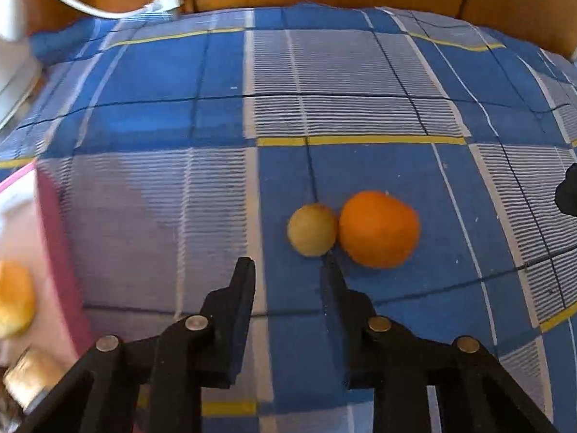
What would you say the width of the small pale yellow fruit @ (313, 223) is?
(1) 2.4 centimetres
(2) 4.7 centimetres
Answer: 1
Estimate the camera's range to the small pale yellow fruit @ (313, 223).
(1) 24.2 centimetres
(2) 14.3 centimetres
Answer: 2
